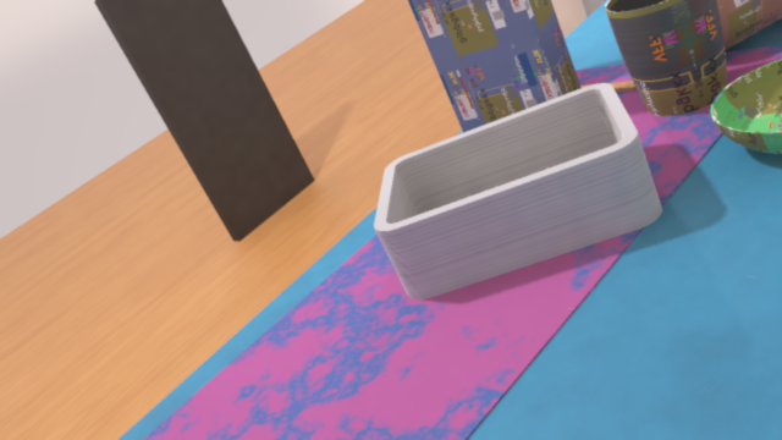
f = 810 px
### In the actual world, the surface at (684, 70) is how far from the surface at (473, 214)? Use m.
about 0.204 m

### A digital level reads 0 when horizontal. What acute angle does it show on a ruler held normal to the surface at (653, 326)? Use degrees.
about 90°

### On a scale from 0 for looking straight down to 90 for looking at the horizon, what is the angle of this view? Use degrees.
about 67°

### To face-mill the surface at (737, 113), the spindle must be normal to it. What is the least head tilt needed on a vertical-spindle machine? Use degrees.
about 48°

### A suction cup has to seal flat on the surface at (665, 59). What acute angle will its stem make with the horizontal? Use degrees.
about 4°

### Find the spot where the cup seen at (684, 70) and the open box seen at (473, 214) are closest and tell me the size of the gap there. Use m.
about 0.042 m

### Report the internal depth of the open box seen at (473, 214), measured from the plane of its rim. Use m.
about 0.045 m

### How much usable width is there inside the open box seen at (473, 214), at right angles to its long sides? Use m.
about 0.101 m

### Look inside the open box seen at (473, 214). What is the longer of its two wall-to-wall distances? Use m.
about 0.152 m

